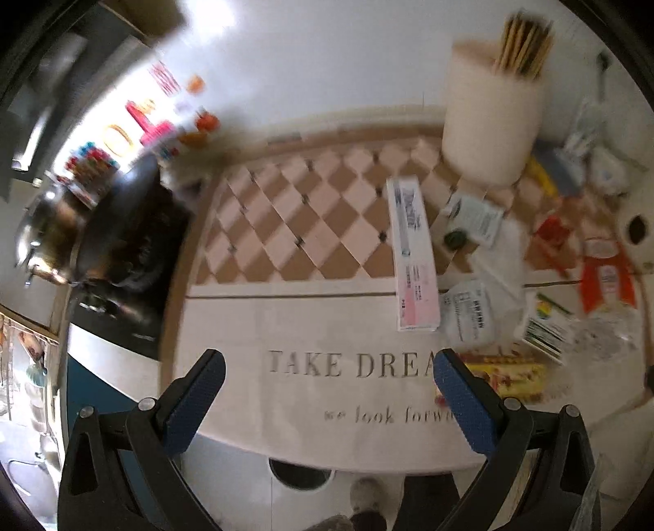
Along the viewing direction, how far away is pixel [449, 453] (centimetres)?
Close to 21.5 cm.

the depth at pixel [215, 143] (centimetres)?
It's about 50.5 cm away.

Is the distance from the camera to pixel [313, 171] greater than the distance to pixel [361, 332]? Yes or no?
Yes

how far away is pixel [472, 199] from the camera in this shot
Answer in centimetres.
I'd say 33.0 cm.

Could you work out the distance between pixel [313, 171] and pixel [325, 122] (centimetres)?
The distance is about 12.3 cm.

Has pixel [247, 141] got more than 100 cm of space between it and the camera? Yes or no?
No

